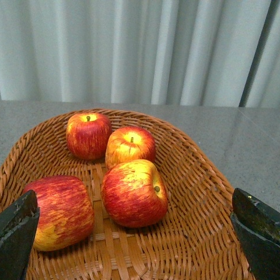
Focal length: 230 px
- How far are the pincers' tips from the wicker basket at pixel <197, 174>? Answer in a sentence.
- From the end effector fingertips to the wicker basket at pixel <197, 174> it is 195mm.
